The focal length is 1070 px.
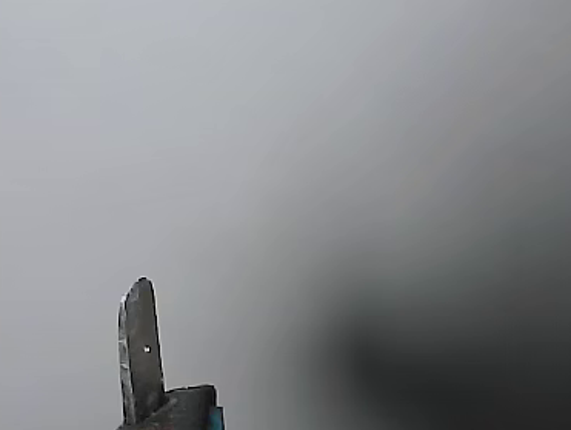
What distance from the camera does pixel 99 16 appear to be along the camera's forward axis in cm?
15.1

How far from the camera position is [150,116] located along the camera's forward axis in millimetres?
159

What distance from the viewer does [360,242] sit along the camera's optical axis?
167 millimetres

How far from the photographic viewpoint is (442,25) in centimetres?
14.0

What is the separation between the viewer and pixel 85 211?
176 mm

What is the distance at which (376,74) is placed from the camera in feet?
0.483

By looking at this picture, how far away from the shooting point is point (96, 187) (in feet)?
0.563

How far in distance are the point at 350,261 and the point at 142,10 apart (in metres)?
0.052

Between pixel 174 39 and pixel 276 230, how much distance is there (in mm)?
37

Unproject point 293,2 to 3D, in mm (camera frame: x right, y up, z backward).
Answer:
(1, 29, -142)

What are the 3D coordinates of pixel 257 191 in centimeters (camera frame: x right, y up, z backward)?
(-0.4, 0.4, -16.5)

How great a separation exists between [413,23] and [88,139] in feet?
0.182

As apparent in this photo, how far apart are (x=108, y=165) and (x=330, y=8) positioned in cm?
4.7

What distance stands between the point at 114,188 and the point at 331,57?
4.5cm

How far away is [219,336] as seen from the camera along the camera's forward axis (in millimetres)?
185

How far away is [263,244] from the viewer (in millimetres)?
172

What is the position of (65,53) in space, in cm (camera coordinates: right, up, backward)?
(-3.3, 2.4, -15.6)
